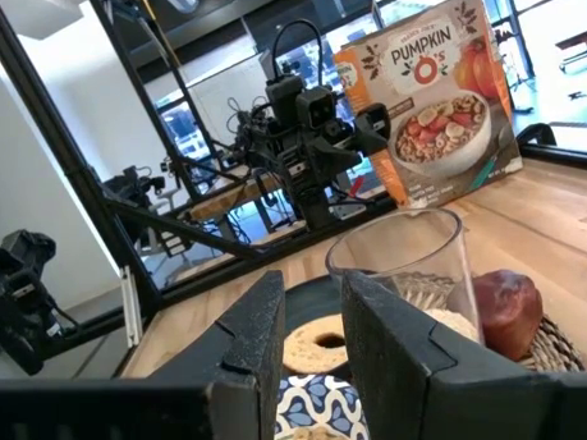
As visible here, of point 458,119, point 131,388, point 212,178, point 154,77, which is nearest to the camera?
point 131,388

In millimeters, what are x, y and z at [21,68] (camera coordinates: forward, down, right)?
(642, -239, -429)

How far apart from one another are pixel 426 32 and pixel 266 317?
631 mm

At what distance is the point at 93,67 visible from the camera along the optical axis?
3.557 meters

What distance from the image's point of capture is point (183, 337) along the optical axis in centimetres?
62.5

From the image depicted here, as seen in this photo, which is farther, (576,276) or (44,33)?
(44,33)

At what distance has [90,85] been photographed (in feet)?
11.746

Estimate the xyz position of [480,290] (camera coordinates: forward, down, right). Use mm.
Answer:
(326, 55, 145)

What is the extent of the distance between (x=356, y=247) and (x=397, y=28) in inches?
17.09

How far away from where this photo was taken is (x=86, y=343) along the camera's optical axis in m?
0.691

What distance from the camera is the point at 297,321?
0.480 meters

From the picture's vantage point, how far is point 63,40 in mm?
3490

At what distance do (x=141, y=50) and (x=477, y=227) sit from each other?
314.9 centimetres

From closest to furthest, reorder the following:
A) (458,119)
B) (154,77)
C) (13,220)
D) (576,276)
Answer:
(576,276), (458,119), (154,77), (13,220)

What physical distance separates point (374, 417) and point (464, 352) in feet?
0.098

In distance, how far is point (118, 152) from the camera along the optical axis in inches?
146.10

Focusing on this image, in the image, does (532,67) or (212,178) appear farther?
(532,67)

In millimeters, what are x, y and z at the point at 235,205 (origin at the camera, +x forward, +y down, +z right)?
(1170, -41, -162)

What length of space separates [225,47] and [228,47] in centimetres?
2.2

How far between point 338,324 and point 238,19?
145.75 inches

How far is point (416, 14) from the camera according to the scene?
1.945ft

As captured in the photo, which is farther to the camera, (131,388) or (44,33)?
(44,33)

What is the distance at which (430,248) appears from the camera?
0.279 meters
